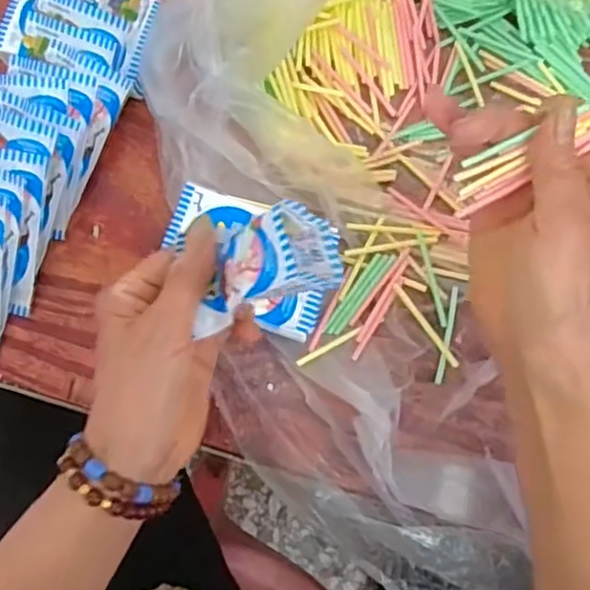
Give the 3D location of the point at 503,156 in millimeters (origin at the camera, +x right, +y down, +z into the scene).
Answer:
(103, -70, 324)

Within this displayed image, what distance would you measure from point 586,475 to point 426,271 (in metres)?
0.152

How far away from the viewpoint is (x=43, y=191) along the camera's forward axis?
1.297 ft

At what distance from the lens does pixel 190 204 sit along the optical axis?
40.9 cm

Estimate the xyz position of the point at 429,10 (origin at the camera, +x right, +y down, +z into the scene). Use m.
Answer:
(0.096, -0.203, 0.453)

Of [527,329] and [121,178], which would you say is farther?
[121,178]

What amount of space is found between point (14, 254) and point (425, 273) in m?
0.260

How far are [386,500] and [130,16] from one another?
1.141 ft

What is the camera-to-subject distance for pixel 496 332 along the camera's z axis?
0.328m

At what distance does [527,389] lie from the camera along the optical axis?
0.318 meters

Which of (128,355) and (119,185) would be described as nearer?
(128,355)

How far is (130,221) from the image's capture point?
0.430 metres

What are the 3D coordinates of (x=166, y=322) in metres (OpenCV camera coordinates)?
(-0.062, 0.012, 0.310)

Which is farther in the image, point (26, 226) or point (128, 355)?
point (26, 226)

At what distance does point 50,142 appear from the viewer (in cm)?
39.3

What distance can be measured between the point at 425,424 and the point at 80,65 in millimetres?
315

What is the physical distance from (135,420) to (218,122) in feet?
0.586

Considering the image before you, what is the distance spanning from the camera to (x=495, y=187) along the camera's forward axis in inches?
12.96

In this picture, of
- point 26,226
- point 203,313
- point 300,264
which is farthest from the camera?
point 26,226

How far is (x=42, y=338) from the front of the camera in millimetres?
413

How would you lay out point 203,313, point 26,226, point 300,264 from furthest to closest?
point 26,226 > point 203,313 > point 300,264

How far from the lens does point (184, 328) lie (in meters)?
0.315

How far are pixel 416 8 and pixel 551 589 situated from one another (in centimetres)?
36.3
